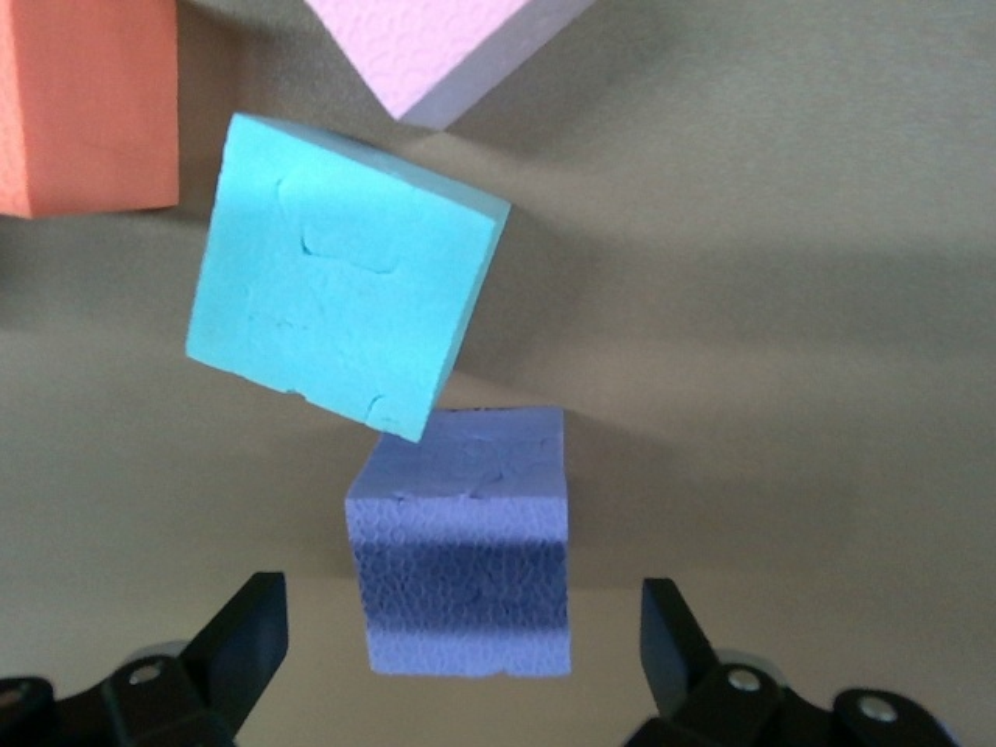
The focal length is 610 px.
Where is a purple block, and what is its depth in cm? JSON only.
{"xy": [455, 514], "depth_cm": 15.3}
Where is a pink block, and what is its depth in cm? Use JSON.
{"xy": [430, 55], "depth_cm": 11.7}
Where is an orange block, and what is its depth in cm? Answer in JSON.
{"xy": [87, 66], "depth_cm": 14.4}
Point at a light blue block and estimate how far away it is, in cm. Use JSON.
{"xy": [347, 257], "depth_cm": 13.6}
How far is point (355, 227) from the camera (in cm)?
13.3
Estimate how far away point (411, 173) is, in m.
0.15
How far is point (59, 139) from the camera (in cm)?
13.9
